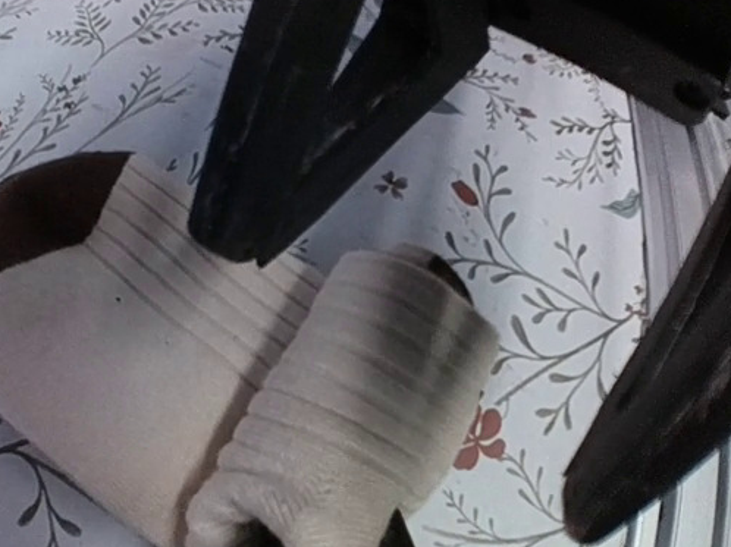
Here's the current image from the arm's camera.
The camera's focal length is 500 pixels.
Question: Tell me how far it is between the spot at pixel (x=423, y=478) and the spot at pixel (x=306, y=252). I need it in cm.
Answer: Estimated: 7.3cm.

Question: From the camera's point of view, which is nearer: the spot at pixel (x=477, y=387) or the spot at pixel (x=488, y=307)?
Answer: The spot at pixel (x=477, y=387) is in front.

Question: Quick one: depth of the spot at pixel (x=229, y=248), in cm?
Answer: It's 6.8cm away.

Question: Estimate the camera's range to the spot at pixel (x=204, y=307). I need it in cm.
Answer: I'd say 10.8cm.

